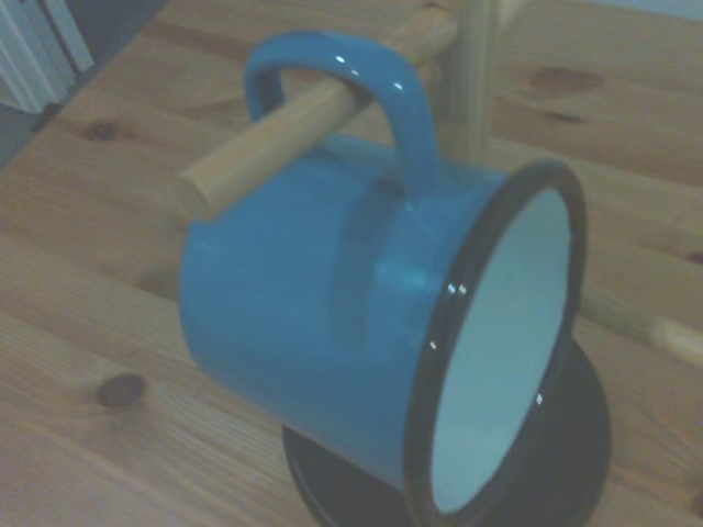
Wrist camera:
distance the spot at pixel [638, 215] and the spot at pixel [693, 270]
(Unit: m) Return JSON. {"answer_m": 0.046}
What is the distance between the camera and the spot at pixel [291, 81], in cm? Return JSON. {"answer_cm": 51.2}
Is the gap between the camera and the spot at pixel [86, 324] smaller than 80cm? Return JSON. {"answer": true}
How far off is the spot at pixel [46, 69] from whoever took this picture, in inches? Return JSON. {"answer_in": 67.6}
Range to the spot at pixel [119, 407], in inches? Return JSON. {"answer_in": 14.3}
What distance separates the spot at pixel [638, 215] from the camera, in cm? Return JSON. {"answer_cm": 40.5}
